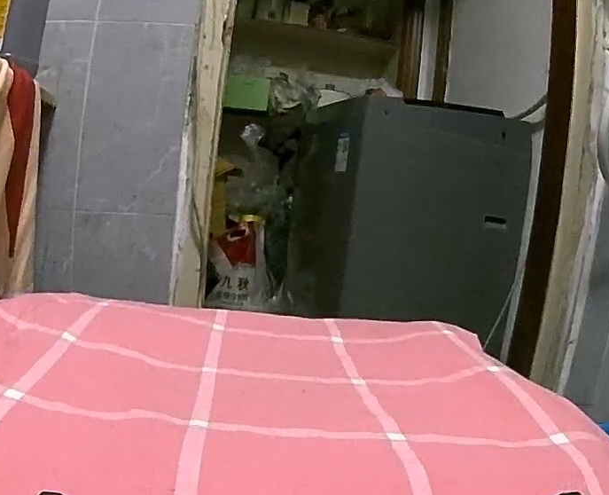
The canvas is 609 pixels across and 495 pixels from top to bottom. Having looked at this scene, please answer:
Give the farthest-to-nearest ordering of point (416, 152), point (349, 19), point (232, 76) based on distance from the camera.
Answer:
point (349, 19)
point (232, 76)
point (416, 152)

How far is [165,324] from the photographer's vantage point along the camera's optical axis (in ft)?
1.456

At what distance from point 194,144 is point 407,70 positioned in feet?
4.916

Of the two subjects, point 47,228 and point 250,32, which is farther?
point 250,32

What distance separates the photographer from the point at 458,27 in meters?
1.878

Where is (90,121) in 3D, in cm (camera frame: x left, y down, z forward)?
(31.6, -19.7, 76.1)

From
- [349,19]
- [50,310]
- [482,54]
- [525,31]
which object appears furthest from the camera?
[349,19]

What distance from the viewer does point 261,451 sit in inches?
9.79

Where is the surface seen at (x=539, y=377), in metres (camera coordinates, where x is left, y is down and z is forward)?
(-0.483, 0.252, 1.020)

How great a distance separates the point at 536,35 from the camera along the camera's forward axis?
1.376 metres

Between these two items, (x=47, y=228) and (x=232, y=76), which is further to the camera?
(x=232, y=76)

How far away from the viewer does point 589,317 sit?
98.3 cm

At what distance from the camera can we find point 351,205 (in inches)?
49.04

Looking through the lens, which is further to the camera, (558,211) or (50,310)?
(558,211)

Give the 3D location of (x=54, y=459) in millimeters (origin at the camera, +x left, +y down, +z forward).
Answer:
(114, 92, 213)

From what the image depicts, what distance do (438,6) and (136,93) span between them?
5.364 feet

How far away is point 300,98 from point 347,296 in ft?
3.226

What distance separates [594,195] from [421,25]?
4.468ft

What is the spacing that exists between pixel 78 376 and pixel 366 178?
0.991m

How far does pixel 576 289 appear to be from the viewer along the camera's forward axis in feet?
3.195

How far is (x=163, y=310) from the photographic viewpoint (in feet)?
1.587

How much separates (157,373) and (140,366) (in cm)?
1.2

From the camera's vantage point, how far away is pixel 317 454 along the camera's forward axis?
0.251 metres
